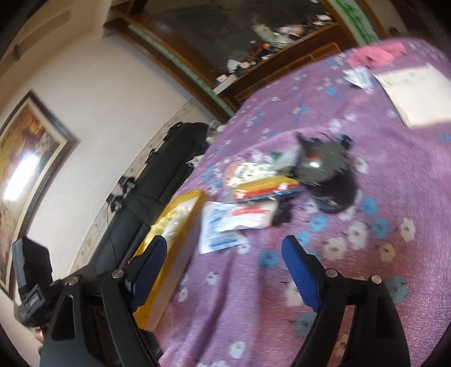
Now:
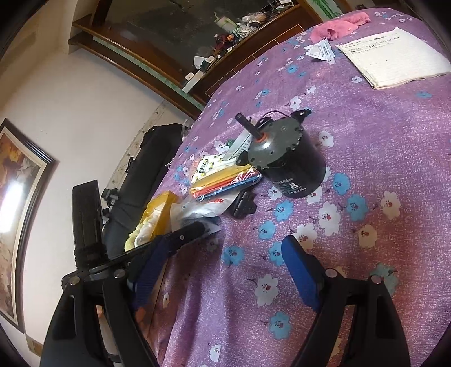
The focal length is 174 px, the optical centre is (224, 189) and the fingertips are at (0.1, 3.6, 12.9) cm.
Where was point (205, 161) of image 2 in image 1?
[244, 167]
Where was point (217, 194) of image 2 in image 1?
[257, 200]
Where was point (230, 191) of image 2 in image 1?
[269, 199]
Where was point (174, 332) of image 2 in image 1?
[195, 327]
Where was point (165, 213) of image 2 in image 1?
[195, 210]
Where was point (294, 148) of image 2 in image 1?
[342, 172]
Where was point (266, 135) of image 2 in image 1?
[316, 155]
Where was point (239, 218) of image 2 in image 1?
[275, 225]
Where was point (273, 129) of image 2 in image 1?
[323, 151]
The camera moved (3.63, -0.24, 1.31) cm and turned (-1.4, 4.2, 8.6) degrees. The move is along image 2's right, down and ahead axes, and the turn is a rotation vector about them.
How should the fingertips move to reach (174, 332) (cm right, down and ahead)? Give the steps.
Same point in image 1: (195, 327)
Lens distortion: too large to triangulate
Depth ≈ 16.6 cm
Right of the camera ≈ -6.8 cm
Down from the camera ≈ 19.1 cm
Offset = (right, down, depth) − fingertips = (-6.8, 19.1, 16.6) − (0.1, 3.6, 12.9) = (-6.9, 15.5, 3.7) cm
Between the fingers? no
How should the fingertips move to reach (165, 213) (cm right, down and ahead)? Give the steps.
Same point in image 1: (195, 210)
Lens distortion: too large to triangulate
Depth ≈ 30.3 cm
Right of the camera ≈ -10.7 cm
Down from the camera ≈ 4.2 cm
Offset = (right, down, depth) − fingertips = (-10.7, 4.2, 30.3) − (0.1, 3.6, 12.9) = (-10.8, 0.6, 17.4) cm
Between the fingers? no
